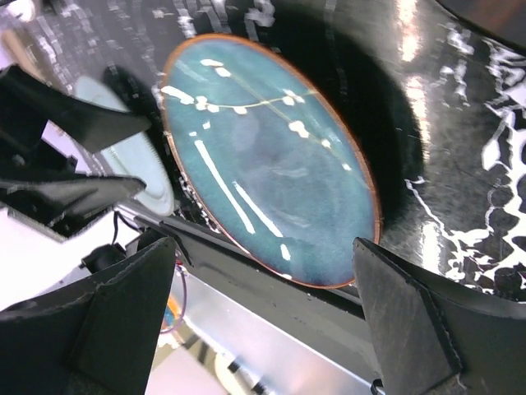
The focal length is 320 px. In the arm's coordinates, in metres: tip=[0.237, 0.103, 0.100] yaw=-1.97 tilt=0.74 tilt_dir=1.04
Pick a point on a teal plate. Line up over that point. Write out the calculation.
Teal plate: at (269, 158)
Going straight down, the gripper lands at: (347, 168)
Error right in the picture ≈ -0.072 m
Error up in the picture ≈ -0.037 m (as if seen from straight overhead; perspective puts the point's pixel above the landing spot)
Picture right, in the arm's axes = (cos(yaw), sin(yaw)) = (cos(-1.97), sin(-1.97)) = (-0.389, -0.921)
Picture up, in the arm's axes = (-sin(yaw), cos(yaw)) = (0.921, -0.389)
Move = error right * picture right + error up * picture up = -0.072 * (-0.389, -0.921) + (-0.037) * (0.921, -0.389) = (-0.006, 0.081) m
New position = tip + move = (0.237, 0.103) + (-0.006, 0.081) = (0.231, 0.184) m
Distance to move = sqrt((-0.006)^2 + 0.081^2) = 0.081 m
Lined up already (within 0.02 m)? 0.081 >= 0.02, so no
